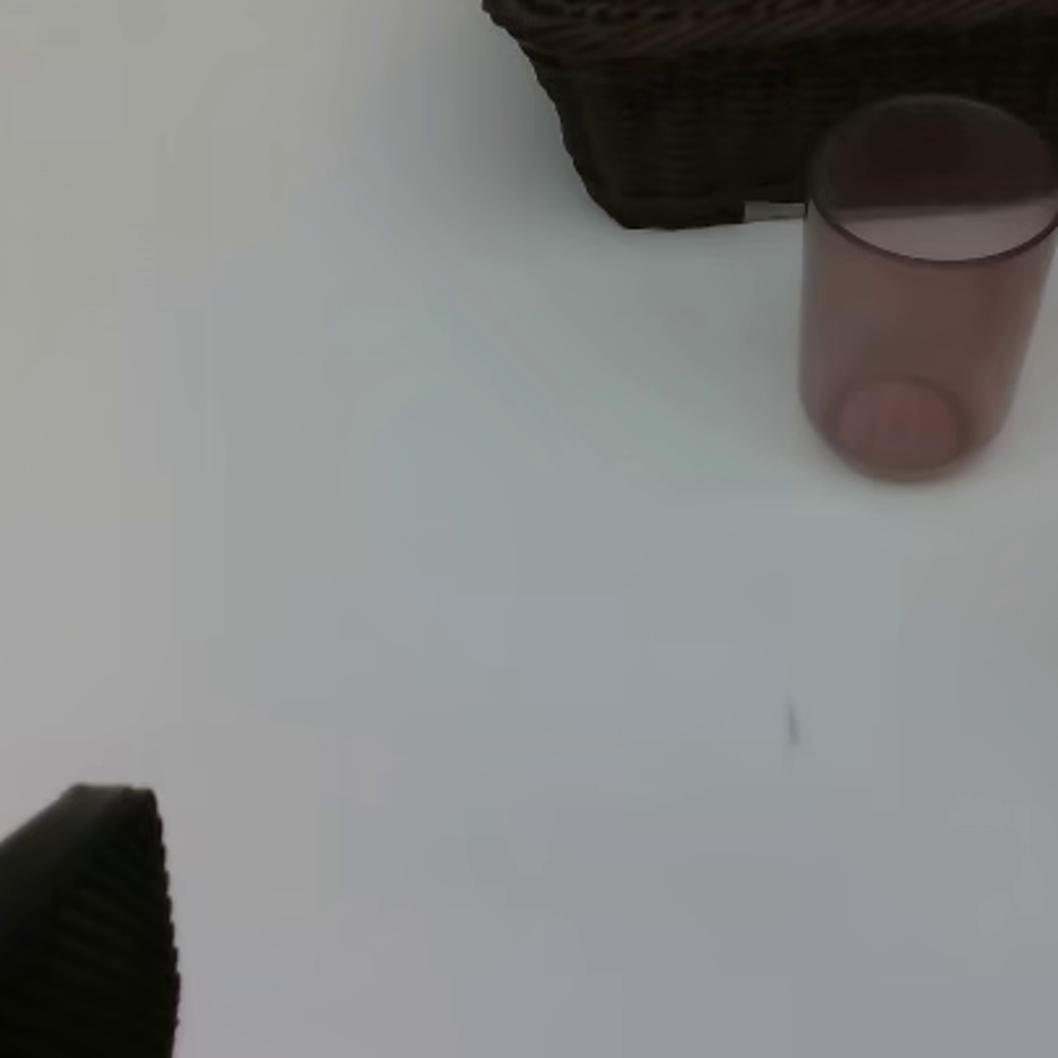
With x growing to the right, is centre_x minus the cup's x greater than zero?
no
Looking at this photo's reflection in a mirror, which side of the picture is the cup on, left or right?
left
